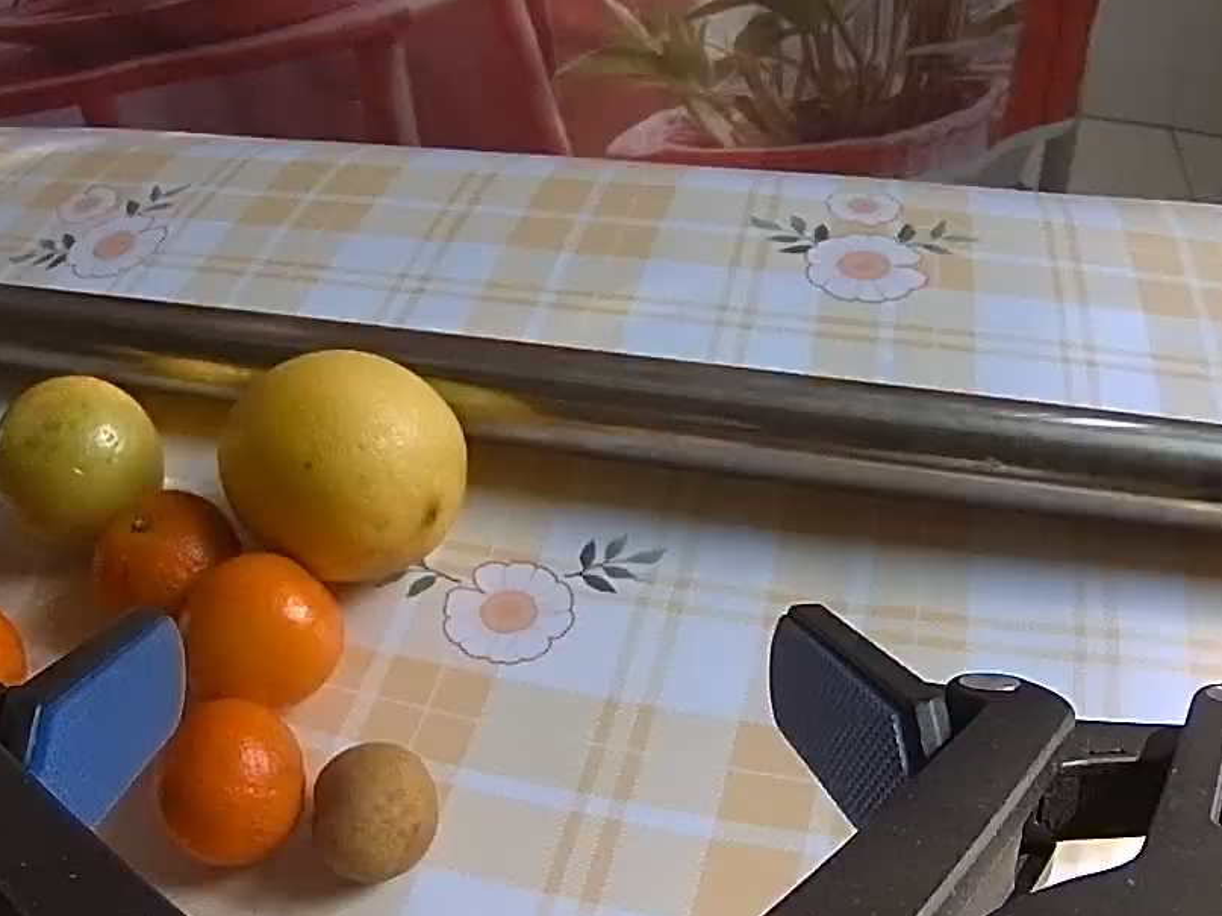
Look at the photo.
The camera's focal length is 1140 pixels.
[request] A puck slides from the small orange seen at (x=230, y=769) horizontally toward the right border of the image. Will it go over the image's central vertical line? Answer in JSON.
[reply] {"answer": "yes"}
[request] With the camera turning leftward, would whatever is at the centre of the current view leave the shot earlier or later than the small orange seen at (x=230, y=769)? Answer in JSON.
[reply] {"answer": "earlier"}
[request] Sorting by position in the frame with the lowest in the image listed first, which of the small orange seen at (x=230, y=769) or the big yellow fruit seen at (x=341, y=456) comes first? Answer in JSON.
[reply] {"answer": "the small orange"}
